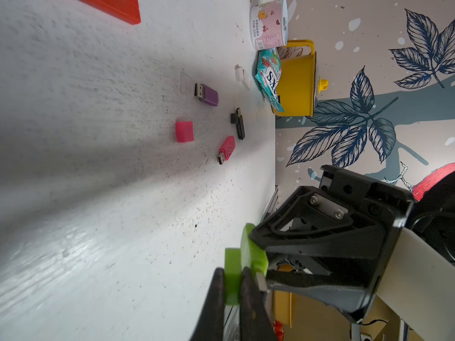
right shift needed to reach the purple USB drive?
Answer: no
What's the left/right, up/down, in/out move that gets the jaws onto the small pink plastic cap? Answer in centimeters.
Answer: left: 4.3 centimeters, up: 3.9 centimeters, forward: 11.1 centimeters
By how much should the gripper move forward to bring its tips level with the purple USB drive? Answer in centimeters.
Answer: 16.6 centimeters
